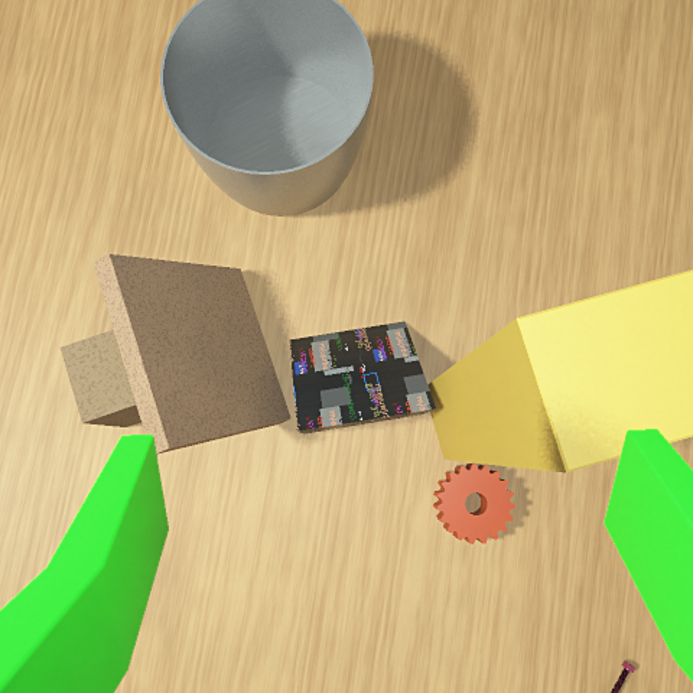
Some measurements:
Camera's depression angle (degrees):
81
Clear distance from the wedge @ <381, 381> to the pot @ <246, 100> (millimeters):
90
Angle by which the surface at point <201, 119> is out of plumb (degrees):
10
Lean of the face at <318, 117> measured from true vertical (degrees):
90
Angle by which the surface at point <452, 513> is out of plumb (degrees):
90
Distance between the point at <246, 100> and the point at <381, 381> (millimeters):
239
